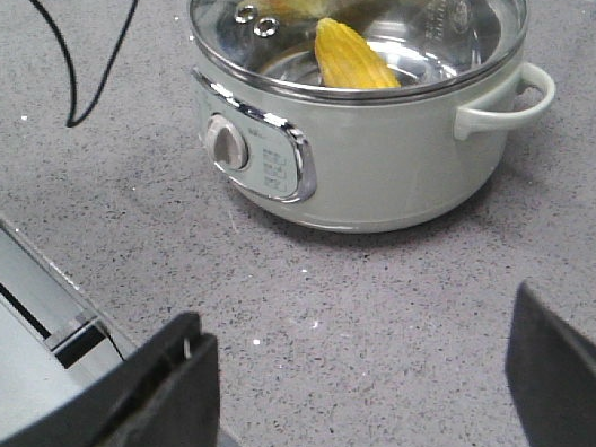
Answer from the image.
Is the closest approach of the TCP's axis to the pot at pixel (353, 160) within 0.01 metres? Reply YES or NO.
NO
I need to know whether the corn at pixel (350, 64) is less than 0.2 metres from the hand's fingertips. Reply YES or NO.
NO
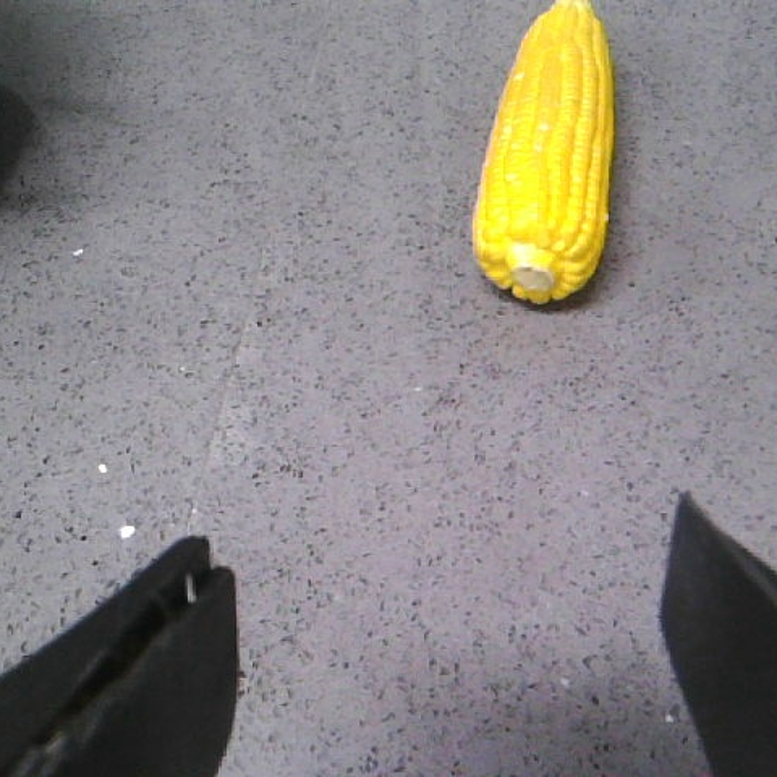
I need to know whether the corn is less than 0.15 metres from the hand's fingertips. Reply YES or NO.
NO
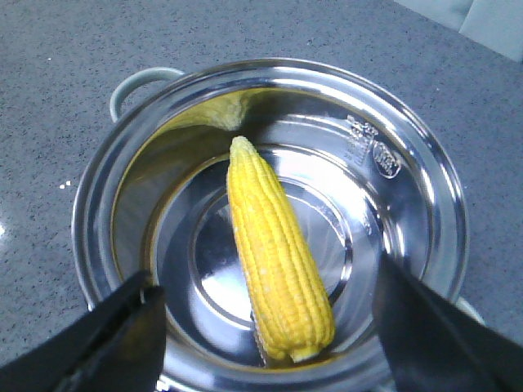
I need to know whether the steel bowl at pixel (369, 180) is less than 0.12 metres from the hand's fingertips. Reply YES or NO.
NO
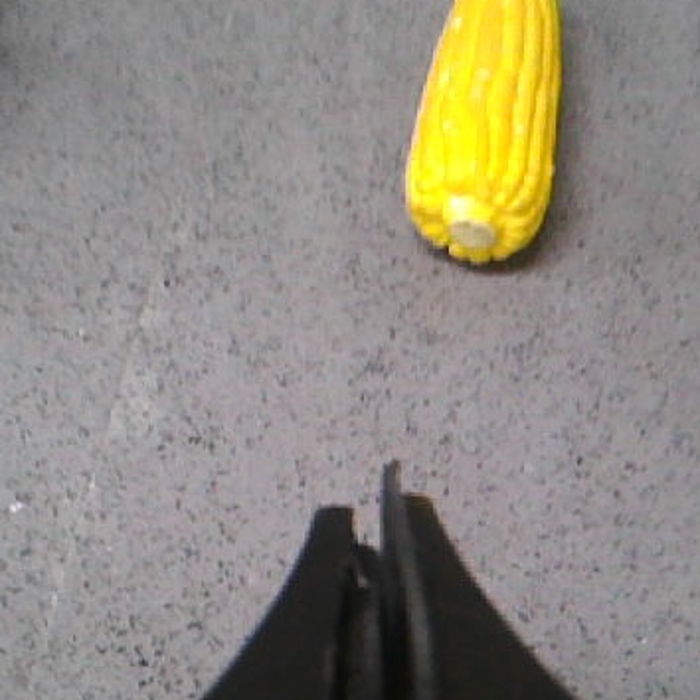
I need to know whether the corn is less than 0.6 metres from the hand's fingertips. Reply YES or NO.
YES
